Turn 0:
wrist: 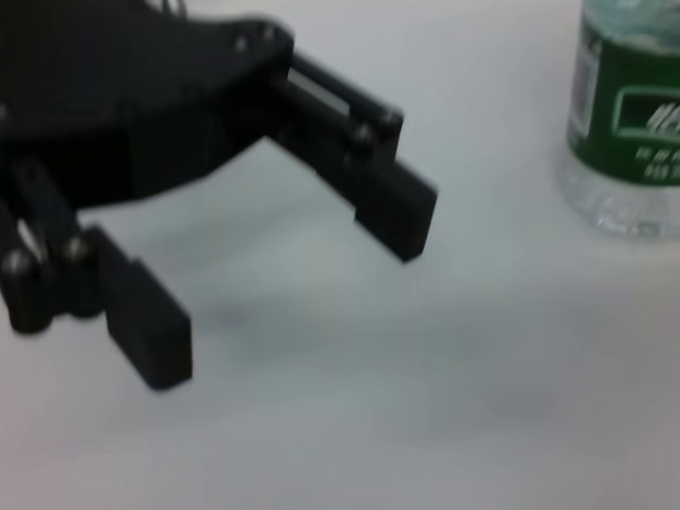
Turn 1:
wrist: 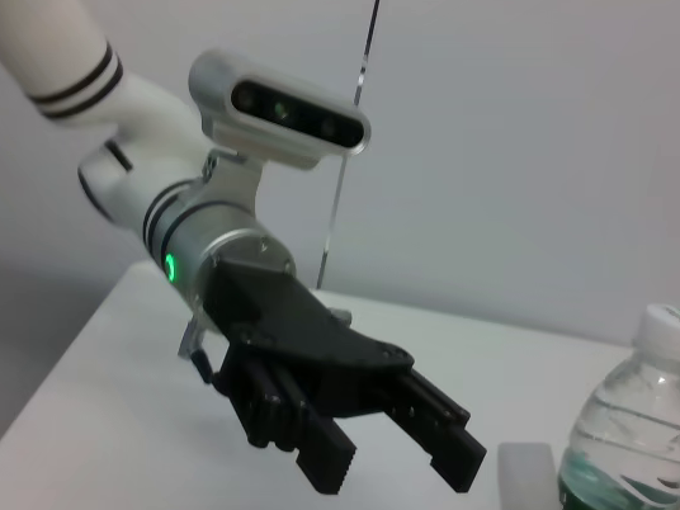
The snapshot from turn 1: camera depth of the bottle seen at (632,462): 0.36 m.
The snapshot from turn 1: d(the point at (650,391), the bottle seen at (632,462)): 0.03 m.
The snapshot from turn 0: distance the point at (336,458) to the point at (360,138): 0.11 m.
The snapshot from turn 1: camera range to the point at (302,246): 0.82 m.
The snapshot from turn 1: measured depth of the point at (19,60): 0.40 m.
